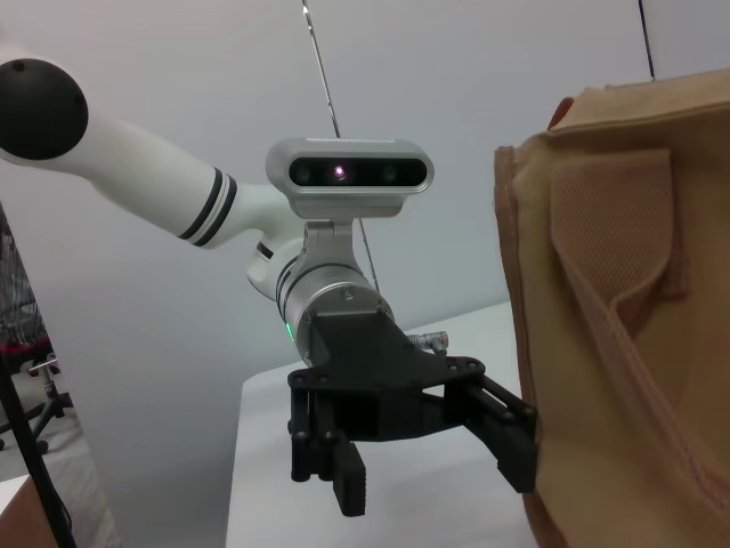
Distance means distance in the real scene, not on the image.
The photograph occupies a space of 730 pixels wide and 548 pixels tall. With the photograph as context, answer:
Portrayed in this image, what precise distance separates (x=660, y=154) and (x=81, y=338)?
706mm

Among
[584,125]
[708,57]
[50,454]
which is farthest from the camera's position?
[50,454]

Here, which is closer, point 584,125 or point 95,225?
point 584,125

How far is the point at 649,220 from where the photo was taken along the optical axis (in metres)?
0.293

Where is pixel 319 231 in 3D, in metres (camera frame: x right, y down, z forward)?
(-0.033, -0.028, 0.435)

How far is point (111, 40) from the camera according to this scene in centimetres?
76.1

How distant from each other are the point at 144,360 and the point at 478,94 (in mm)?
507

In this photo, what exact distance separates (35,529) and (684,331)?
3.405 feet

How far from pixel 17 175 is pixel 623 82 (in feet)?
2.334

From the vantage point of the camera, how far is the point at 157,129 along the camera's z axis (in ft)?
2.568

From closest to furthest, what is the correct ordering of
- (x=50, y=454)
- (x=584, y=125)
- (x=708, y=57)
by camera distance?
(x=584, y=125)
(x=708, y=57)
(x=50, y=454)

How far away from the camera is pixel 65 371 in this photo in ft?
2.671

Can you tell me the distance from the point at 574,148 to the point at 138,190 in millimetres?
311

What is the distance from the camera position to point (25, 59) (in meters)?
0.422

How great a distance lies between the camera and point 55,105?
1.412ft

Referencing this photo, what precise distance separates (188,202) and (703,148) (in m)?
0.346

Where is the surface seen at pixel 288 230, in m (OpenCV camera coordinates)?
(-0.067, -0.036, 0.547)

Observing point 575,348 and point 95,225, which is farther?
point 95,225

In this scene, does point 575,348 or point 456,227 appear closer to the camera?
point 575,348

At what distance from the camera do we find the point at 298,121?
802 mm

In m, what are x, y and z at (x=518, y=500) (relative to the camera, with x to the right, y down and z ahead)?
(0.090, 0.139, 0.431)

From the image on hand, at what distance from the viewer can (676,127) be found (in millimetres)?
279

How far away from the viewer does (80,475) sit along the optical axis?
2.454 m
